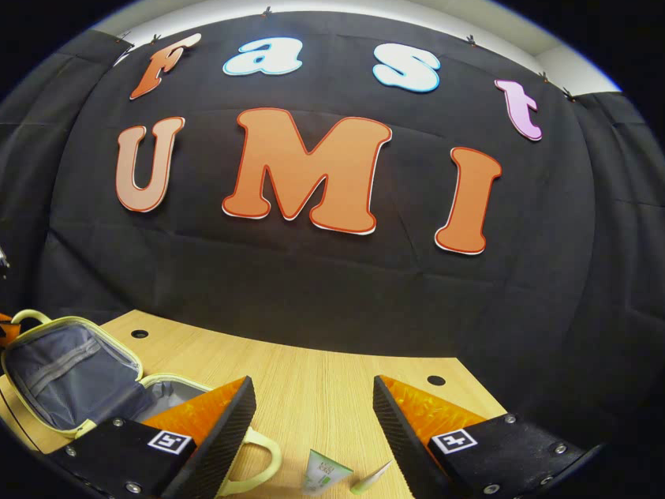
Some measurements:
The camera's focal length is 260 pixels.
I'd like the distance from the camera to the table at (324, 380). about 514mm
Say the depth of the surface at (381, 281). about 595mm
depth from camera for the surface at (182, 303) about 608mm
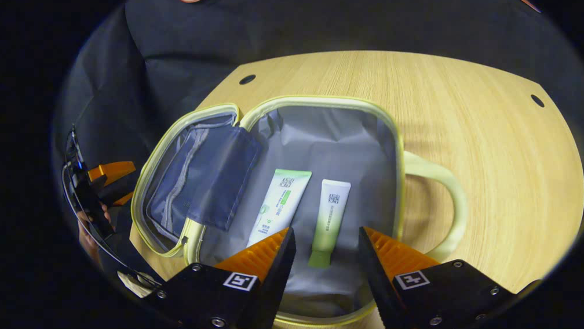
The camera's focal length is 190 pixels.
I'd like the distance from the camera to the wooden desk at (472, 129). about 199mm
Say the depth of the surface at (347, 237). about 192mm
depth from camera for the surface at (256, 54) about 506mm
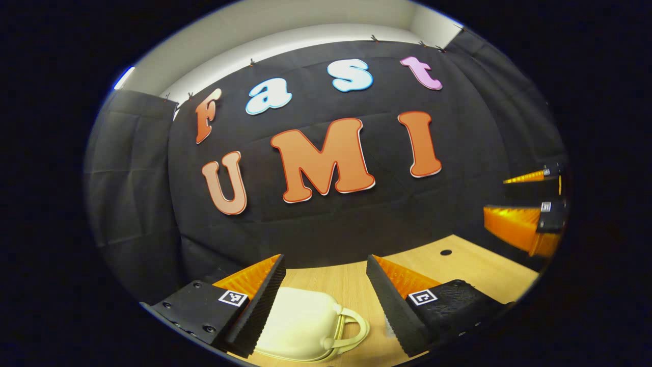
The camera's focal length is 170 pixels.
I'd like the distance from the camera to the surface at (370, 250). about 646mm
Say the depth of the surface at (442, 111). about 533mm
depth from camera for the surface at (288, 235) about 676mm
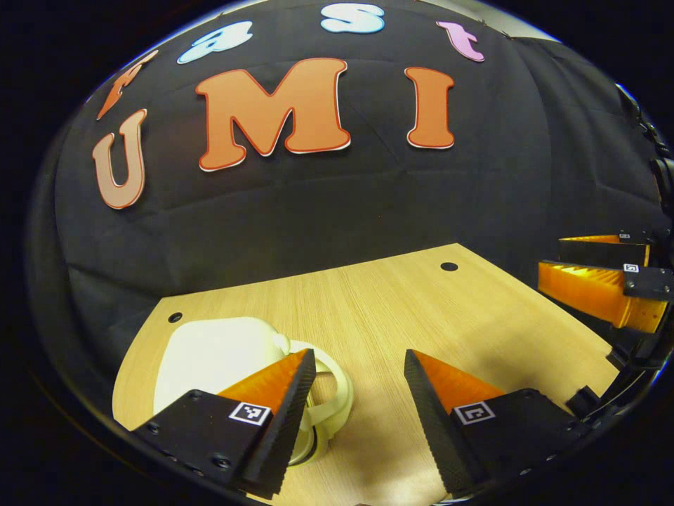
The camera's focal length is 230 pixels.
I'd like the distance from the camera to the surface at (324, 174). about 536mm
Say the depth of the surface at (381, 382). about 311mm
depth from camera for the surface at (280, 154) about 482mm
